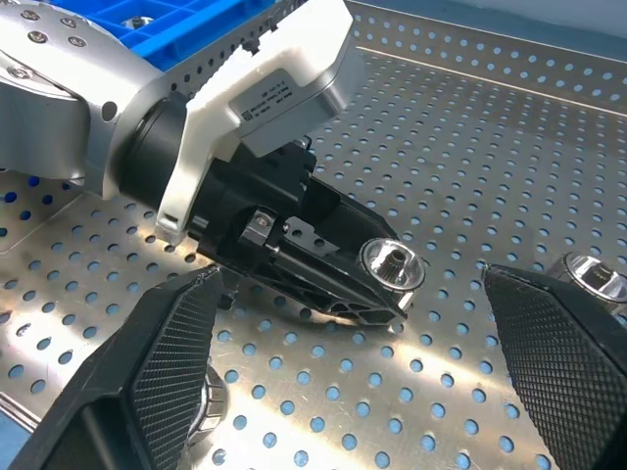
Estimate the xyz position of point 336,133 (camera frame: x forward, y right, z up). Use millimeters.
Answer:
(328, 23, 85)

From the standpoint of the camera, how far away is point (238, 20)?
376 millimetres

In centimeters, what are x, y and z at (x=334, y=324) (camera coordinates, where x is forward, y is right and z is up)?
(20.5, 1.4, -4.8)

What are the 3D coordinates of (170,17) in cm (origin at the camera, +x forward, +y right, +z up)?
(36.8, -13.3, 20.9)

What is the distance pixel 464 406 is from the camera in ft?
0.60

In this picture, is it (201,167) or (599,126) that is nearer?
(201,167)

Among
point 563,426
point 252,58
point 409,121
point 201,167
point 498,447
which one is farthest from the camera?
point 409,121

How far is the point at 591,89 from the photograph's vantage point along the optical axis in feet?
1.18

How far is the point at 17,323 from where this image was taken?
0.20m

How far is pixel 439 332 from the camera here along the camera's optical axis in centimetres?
20.7

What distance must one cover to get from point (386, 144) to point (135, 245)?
8.17 inches

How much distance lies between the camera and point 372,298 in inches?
7.19

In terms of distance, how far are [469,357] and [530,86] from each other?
0.31 m

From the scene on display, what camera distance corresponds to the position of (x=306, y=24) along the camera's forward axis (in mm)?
111

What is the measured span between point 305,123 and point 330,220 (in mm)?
95

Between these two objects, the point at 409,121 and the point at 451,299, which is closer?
the point at 451,299

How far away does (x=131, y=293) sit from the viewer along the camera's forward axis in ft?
0.70

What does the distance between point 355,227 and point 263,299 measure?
6.4 centimetres

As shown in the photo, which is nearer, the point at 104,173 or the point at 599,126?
the point at 104,173

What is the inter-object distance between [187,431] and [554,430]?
0.07 metres

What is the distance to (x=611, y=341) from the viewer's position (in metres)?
0.06

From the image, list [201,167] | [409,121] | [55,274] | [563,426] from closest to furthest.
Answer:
[563,426], [201,167], [55,274], [409,121]
